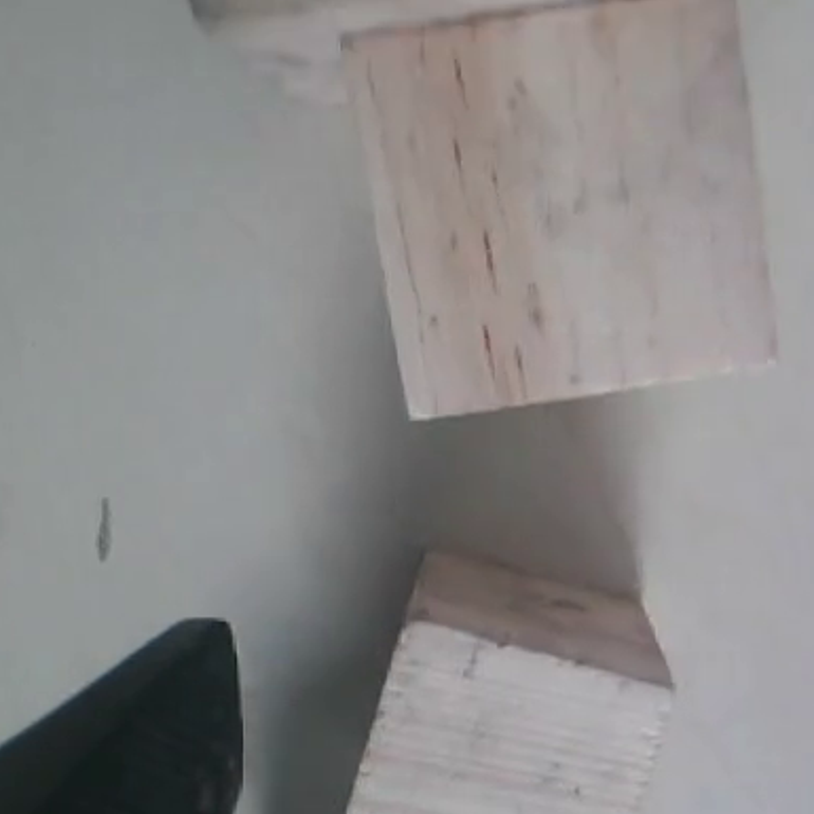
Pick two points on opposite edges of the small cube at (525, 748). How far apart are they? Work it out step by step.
Real size ~ 4.9 cm
Edges: (381, 707), (647, 783)
Apparent size = sqrt((647 - 381)**2 + (783 - 707)**2) = 277 px
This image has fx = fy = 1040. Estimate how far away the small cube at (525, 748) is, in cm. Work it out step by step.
Distance from the camera = focal length * real size / apparent size = 1040 * 4.9 / 277 = 18.4 cm
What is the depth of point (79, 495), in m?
0.23
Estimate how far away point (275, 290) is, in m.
0.22
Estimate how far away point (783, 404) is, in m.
0.23
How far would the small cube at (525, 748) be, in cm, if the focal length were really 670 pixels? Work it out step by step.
Distance from the camera = focal length * real size / apparent size = 670 * 4.9 / 277 = 11.9 cm
